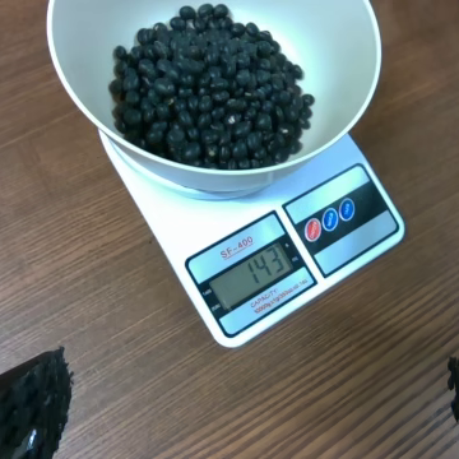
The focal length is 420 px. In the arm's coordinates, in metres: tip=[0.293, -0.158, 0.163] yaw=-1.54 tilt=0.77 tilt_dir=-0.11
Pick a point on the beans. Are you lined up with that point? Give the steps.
Beans: pixel (209, 87)
Where the gripper would land if lowered straight down: (232, 366)
Offset right in the picture ≈ -0.022 m
Offset up in the picture ≈ 0.156 m
Picture right, in the arm's axes = (cos(yaw), sin(yaw)) = (cos(-1.54), sin(-1.54)) = (0.031, -1.000)
Picture up, in the arm's axes = (-sin(yaw), cos(yaw)) = (1.000, 0.031)
Move = offset right × picture right + offset up × picture up = -0.022 × (0.031, -1.000) + 0.156 × (1.000, 0.031) = (0.155, 0.027) m
Goal = tip + move = (0.293, -0.158) + (0.155, 0.027) = (0.448, -0.131) m
Length of the move = √(0.155² + 0.027²) = 0.157 m
Lined up (within 0.02 m)? 0.157 ≥ 0.02, so no
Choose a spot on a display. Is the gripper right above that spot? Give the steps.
Display: pixel (259, 270)
Where the gripper would land if lowered straight down: (232, 366)
Offset right in the picture ≈ 0.014 m
Offset up in the picture ≈ 0.058 m
Picture right, in the arm's axes = (cos(yaw), sin(yaw)) = (cos(-1.54), sin(-1.54)) = (0.031, -1.000)
Picture up, in the arm's axes = (-sin(yaw), cos(yaw)) = (1.000, 0.031)
Move = offset right × picture right + offset up × picture up = 0.014 × (0.031, -1.000) + 0.058 × (1.000, 0.031) = (0.058, -0.012) m
Goal = tip + move = (0.293, -0.158) + (0.058, -0.012) = (0.351, -0.170) m
Length of the move = √(0.058² + (-0.012)²) = 0.059 m
Lined up (within 0.02 m)? 0.059 ≥ 0.02, so no
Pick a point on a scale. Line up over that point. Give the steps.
Scale: pixel (365, 236)
Where the gripper would land if lowered straight down: (232, 366)
Offset right in the picture ≈ 0.086 m
Offset up in the picture ≈ 0.084 m
Picture right, in the arm's axes = (cos(yaw), sin(yaw)) = (cos(-1.54), sin(-1.54)) = (0.031, -1.000)
Picture up, in the arm's axes = (-sin(yaw), cos(yaw)) = (1.000, 0.031)
Move = offset right × picture right + offset up × picture up = 0.086 × (0.031, -1.000) + 0.084 × (1.000, 0.031) = (0.087, -0.083) m
Goal = tip + move = (0.293, -0.158) + (0.087, -0.083) = (0.380, -0.241) m
Length of the move = √(0.087² + (-0.083)²) = 0.120 m
Lined up already (within 0.02 m)? 0.120 ≥ 0.02, so no
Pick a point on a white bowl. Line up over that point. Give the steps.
White bowl: pixel (353, 51)
Where the gripper would land if lowered straight down: (232, 366)
Offset right in the picture ≈ 0.059 m
Offset up in the picture ≈ 0.173 m
Picture right, in the arm's axes = (cos(yaw), sin(yaw)) = (cos(-1.54), sin(-1.54)) = (0.031, -1.000)
Picture up, in the arm's axes = (-sin(yaw), cos(yaw)) = (1.000, 0.031)
Move = offset right × picture right + offset up × picture up = 0.059 × (0.031, -1.000) + 0.173 × (1.000, 0.031) = (0.175, -0.054) m
Goal = tip + move = (0.293, -0.158) + (0.175, -0.054) = (0.468, -0.212) m
Length of the move = √(0.175² + (-0.054)²) = 0.183 m
Lined up already (within 0.02 m)? 0.183 ≥ 0.02, so no
